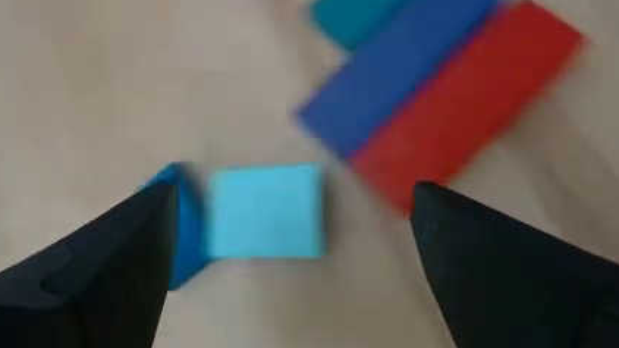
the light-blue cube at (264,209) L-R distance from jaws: 0.007m left
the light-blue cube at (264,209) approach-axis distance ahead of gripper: 0.034m
